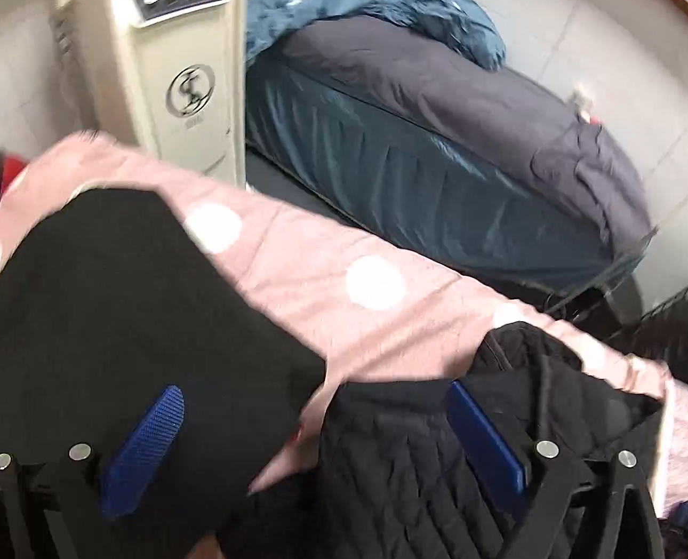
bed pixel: <449, 141>
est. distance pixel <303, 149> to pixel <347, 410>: 1.05 metres
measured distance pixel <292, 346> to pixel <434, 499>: 0.15 metres
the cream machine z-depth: 0.56 metres
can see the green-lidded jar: No
